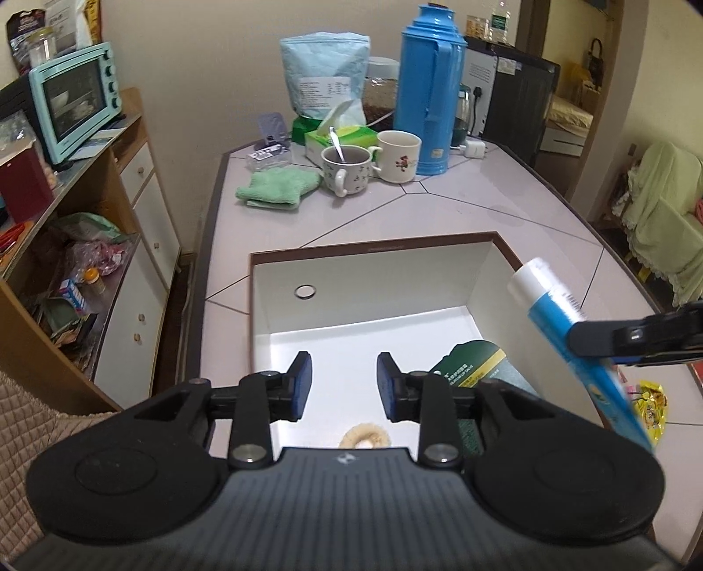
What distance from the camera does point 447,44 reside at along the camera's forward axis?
1.387 feet

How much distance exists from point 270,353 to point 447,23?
2.025ft

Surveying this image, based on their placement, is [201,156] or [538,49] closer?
[201,156]

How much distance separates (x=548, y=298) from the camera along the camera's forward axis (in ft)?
0.510

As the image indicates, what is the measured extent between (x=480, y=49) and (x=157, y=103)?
1154mm

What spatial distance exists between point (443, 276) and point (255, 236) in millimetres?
287

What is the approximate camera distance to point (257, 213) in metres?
0.523

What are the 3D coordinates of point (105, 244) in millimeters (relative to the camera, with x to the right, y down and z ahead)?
(-736, -107, 803)

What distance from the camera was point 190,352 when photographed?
33.4 cm

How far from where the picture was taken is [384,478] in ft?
0.175

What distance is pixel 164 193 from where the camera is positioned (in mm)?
1207

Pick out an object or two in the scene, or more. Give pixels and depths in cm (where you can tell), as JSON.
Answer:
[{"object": "tissue box", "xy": [345, 138], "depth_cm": 59.1}, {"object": "blue thermos", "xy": [428, 88], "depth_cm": 51.1}, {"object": "green cloth", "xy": [277, 187], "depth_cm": 53.2}, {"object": "tube", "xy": [557, 316], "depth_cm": 15.0}, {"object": "green packet", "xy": [472, 364], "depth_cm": 27.8}, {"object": "yellow packet", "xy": [651, 403]}]

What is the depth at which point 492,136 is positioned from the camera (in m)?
0.969

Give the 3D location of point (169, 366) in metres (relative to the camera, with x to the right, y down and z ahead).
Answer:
(-0.648, 0.318, 1.048)

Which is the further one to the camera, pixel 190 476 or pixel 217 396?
pixel 217 396

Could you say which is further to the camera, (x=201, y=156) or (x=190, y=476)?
(x=201, y=156)

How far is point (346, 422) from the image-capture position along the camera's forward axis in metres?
0.286

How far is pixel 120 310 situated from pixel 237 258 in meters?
0.620
